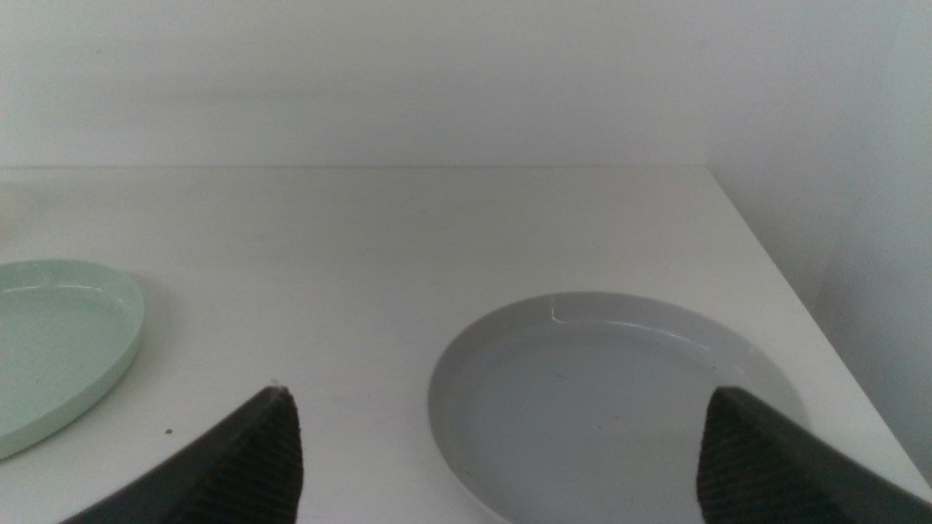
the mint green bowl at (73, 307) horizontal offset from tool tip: 10.2 inches left
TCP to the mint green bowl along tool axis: 11.2 inches
